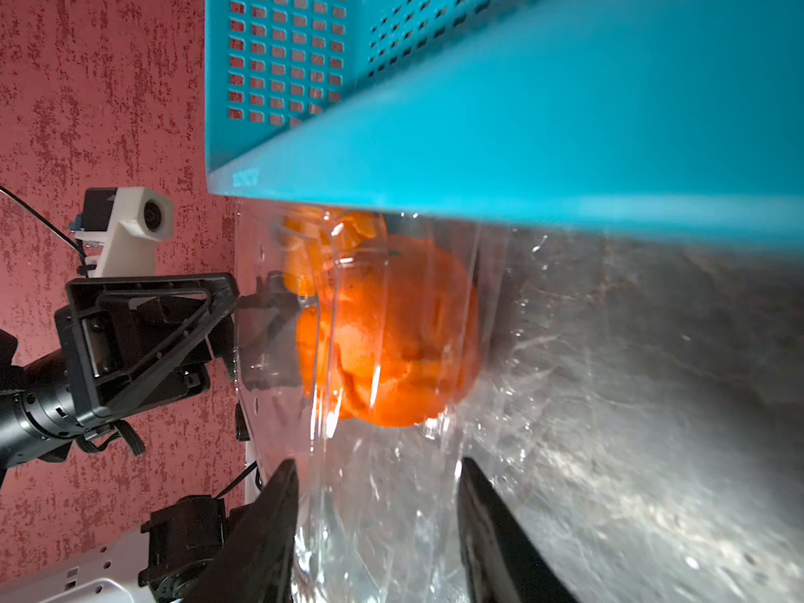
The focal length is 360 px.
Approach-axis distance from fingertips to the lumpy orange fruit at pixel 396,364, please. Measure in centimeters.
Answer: About 5 centimeters
